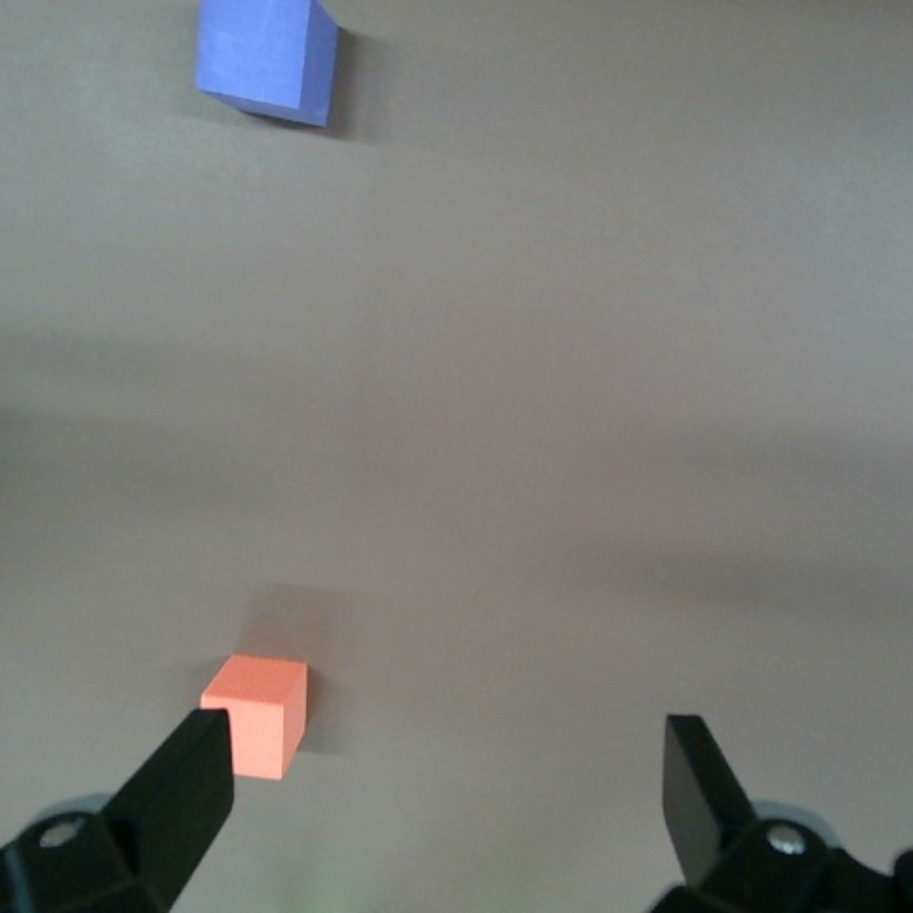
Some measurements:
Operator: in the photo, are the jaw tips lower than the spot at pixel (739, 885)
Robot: No.
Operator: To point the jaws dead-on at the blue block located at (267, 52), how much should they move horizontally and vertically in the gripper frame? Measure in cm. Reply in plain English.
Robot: To line the gripper up with the blue block located at (267, 52) in its own frame, it should move 11.8 cm left and 25.7 cm up.
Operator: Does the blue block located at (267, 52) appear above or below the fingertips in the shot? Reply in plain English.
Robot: In the shot, the blue block located at (267, 52) is above the fingertips.
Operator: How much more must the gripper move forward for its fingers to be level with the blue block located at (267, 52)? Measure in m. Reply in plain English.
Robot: Only counting the approach direction, the blue block located at (267, 52) is forward of the fingertip plane by 0.277 m.
